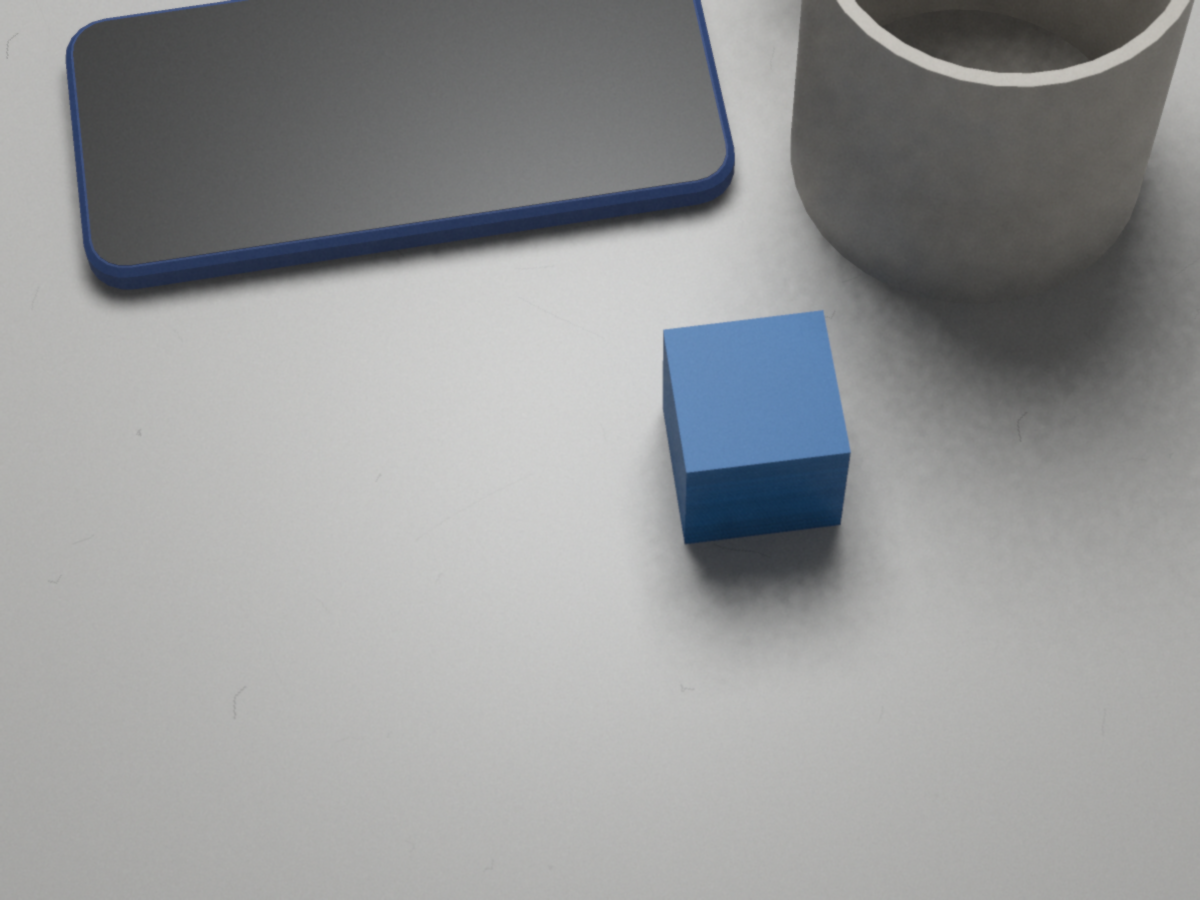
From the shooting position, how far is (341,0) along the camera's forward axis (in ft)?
2.064

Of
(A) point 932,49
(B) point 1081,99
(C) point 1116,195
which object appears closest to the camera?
(B) point 1081,99

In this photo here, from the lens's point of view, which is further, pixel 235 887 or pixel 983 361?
pixel 983 361

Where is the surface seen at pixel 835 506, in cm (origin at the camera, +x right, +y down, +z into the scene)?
(4.8, 1.1, 56.8)

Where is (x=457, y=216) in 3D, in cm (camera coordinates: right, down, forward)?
(-3.1, -5.0, 60.3)

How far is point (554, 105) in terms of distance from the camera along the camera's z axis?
0.615 meters

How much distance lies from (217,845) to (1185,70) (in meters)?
0.273

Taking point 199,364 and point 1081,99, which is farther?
point 199,364

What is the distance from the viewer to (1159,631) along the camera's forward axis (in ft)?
1.852

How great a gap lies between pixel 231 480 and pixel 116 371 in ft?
0.121

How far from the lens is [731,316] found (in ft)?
1.967

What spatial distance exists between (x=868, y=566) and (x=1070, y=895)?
0.078m

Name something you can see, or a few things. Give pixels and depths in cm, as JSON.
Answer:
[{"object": "block", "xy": [754, 426], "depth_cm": 55.1}]

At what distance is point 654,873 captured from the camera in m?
0.543

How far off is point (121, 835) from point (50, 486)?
7.9 centimetres

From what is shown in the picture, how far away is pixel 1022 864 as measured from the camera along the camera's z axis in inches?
21.35

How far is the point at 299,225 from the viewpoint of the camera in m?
0.602

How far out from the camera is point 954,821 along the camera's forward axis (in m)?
0.546
